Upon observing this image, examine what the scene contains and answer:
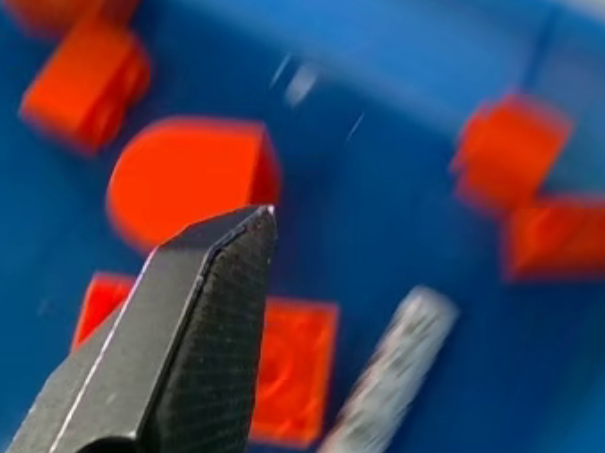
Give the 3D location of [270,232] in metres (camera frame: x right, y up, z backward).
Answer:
(-0.004, -0.001, -0.101)

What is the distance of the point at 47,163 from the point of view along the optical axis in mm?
214

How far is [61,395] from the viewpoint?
0.214 feet

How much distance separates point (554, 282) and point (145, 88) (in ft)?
0.431

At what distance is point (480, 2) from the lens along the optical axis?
0.607ft

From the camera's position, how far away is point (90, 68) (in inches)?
8.13

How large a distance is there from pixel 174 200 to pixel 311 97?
0.055 meters

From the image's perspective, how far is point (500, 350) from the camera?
18.5 centimetres

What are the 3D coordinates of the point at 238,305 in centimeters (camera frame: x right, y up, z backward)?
(-0.7, -0.9, -8.4)

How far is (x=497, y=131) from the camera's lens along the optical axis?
0.580ft

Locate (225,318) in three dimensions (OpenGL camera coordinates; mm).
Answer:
(-8, -10, -79)

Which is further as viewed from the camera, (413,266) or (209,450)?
(413,266)

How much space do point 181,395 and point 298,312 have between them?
11.0 centimetres

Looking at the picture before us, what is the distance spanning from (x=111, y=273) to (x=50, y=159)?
0.134ft

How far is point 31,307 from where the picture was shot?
0.202m

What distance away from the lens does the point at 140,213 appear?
0.180 meters

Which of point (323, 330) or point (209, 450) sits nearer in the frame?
point (209, 450)

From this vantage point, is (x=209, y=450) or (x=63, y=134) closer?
(x=209, y=450)

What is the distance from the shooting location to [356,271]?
196 mm

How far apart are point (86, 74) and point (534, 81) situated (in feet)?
0.422

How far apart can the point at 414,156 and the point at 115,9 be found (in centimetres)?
10.0
